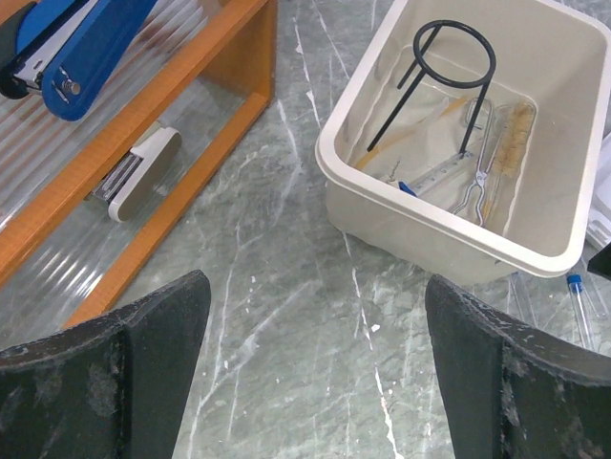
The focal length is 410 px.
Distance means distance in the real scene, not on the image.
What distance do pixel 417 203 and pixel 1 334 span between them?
0.367 metres

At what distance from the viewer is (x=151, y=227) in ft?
1.304

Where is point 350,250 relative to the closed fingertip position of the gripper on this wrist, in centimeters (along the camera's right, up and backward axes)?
(4.4, -0.3, -28.1)

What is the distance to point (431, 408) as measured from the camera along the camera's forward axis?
0.376 m

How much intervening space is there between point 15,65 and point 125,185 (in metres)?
0.135

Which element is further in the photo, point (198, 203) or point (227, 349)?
point (198, 203)

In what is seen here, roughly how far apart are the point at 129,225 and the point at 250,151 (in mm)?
147

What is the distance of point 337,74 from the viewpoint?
518 millimetres

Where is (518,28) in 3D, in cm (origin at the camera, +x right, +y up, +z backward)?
(22.7, 21.4, -42.2)

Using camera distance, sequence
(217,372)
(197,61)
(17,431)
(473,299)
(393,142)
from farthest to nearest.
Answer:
1. (393,142)
2. (217,372)
3. (197,61)
4. (473,299)
5. (17,431)

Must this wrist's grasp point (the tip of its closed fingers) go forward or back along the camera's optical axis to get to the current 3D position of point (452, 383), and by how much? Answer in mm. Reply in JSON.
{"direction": "back", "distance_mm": 36}

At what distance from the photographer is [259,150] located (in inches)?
18.33

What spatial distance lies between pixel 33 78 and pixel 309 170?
263mm

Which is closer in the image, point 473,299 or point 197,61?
point 473,299

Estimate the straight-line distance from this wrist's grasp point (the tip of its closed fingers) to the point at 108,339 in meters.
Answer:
0.076

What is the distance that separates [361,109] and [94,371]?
1.169 ft

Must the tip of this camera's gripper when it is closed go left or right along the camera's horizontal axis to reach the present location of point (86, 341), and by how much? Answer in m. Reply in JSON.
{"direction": "left", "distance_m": 0.049}

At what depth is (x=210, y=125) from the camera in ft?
1.535

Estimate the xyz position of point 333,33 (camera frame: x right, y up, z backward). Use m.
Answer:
(0.038, 0.259, -0.544)

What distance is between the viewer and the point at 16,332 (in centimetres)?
37.1

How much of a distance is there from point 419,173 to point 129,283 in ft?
1.072

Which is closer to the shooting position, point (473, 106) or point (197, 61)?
point (197, 61)

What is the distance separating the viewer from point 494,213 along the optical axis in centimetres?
43.8

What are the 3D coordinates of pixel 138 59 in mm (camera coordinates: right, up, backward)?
(-123, 125, -313)

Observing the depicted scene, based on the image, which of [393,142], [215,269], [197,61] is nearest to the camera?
[197,61]

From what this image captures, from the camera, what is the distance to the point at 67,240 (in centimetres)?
40.3

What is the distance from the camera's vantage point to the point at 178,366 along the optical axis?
0.399ft
